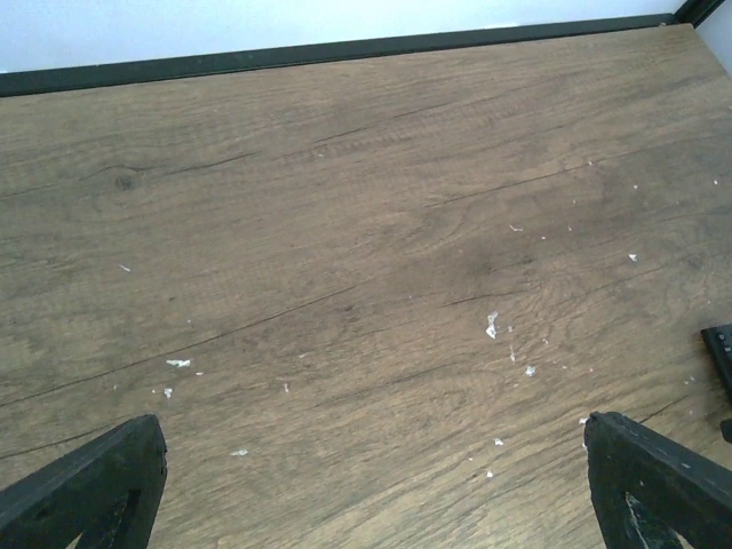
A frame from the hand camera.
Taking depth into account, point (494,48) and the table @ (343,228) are 11.7 in apart.
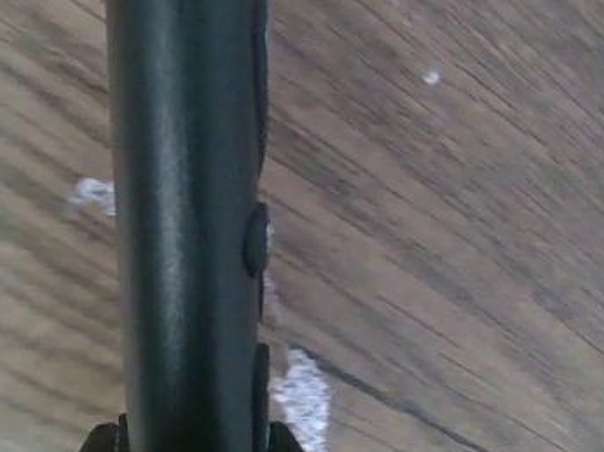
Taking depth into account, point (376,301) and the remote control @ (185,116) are 3.1 in apart.
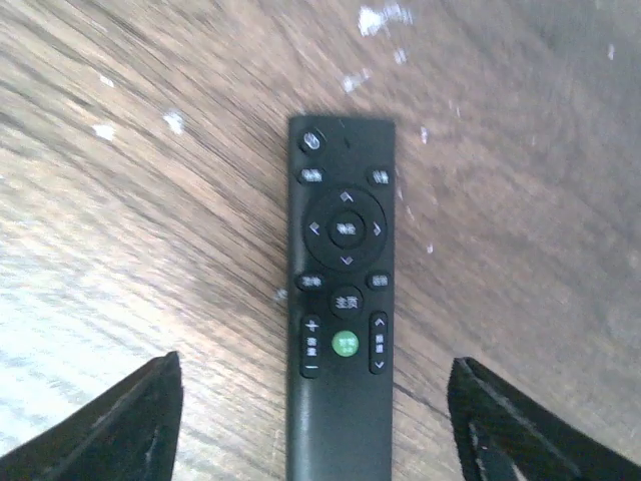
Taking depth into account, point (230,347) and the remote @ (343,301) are 1.8 in apart.
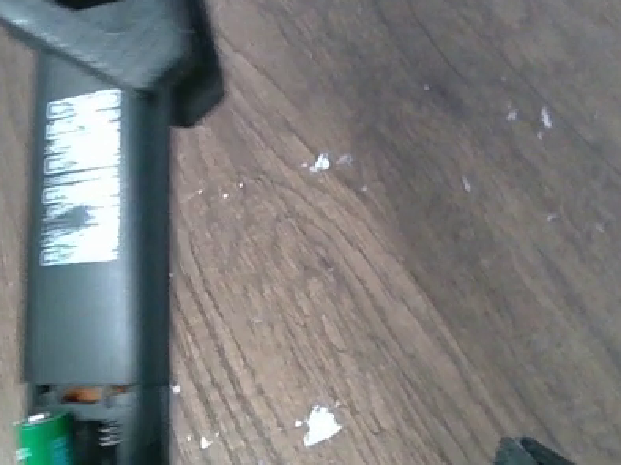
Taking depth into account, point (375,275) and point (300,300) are 1.7 in apart.
